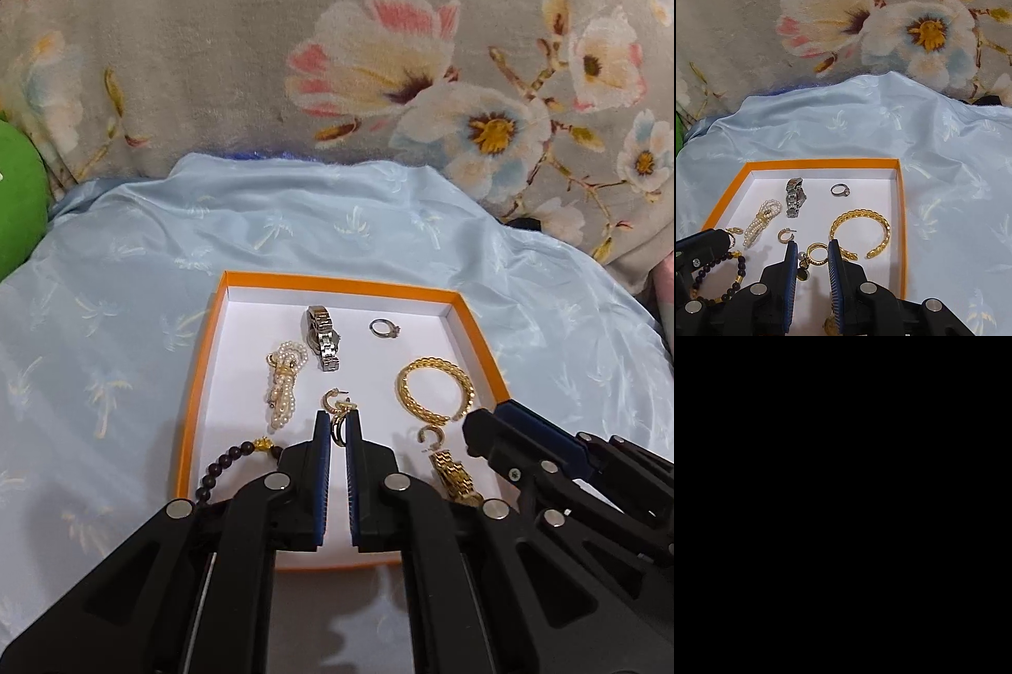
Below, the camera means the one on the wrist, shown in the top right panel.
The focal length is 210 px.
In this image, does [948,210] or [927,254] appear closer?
[927,254]

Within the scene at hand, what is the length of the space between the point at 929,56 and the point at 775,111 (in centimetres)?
29.9

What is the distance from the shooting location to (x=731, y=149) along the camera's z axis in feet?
1.19

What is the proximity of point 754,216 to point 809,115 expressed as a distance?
0.649 feet

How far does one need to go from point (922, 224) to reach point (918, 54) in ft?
0.94

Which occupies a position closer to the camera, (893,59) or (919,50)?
(919,50)

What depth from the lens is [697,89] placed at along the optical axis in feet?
1.33

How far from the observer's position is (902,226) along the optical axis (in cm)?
18.0

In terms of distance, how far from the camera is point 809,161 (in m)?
0.27

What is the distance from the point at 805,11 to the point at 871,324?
0.40 metres

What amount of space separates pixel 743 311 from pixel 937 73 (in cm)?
42.3

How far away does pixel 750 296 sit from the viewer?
0.209 feet

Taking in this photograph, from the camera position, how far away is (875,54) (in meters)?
0.34

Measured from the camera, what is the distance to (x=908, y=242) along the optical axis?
192 millimetres

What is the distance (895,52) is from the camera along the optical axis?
0.33 meters

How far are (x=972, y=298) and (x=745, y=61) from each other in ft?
1.66

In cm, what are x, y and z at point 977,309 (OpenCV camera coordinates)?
(12.1, 11.3, 12.8)

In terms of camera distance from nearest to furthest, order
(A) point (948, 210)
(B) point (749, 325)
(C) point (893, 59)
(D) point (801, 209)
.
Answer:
(B) point (749, 325)
(A) point (948, 210)
(D) point (801, 209)
(C) point (893, 59)

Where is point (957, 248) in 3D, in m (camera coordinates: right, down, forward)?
(0.114, 0.073, 0.178)

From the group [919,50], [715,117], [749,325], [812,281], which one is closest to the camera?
[749,325]

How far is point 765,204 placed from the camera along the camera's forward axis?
0.24 m

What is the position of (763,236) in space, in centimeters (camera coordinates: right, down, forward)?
(-8.7, 7.4, 21.4)

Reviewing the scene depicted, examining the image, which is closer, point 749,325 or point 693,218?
point 749,325
